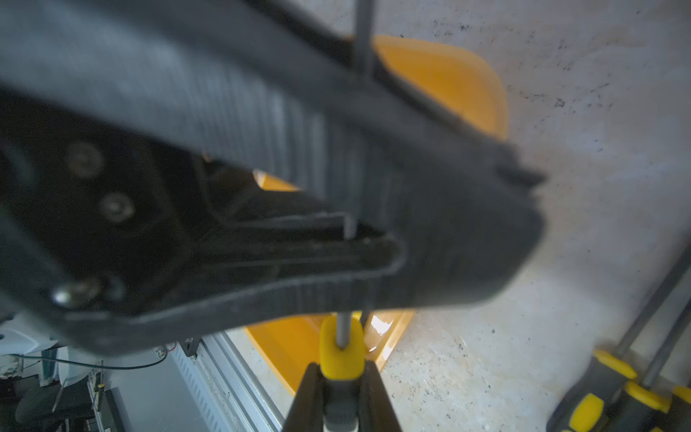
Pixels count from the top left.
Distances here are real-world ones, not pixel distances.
Prompt: Determine the distance from the spot at pixel (451, 367) to the spot at pixel (181, 394). No need to be exact. Write numbers in words.
Response: Four hundred sixty-three millimetres

Prompt: What's the distance from my viewpoint to the spot at pixel (602, 143)? No need to be exact. Write numbers in words.
Response: One hundred forty-two millimetres

Prompt: Is the spot at pixel (611, 157) out past 300 millimetres from the camera? Answer yes or no.
Response: No

Prompt: The spot at pixel (621, 336) and the spot at pixel (407, 378): distance? No need to be exact. Write numbers in words.
Response: One hundred thirty-seven millimetres

Prompt: Please tell me whether the spot at pixel (407, 378) or the spot at pixel (182, 379) is farther from the camera.
Response: The spot at pixel (182, 379)

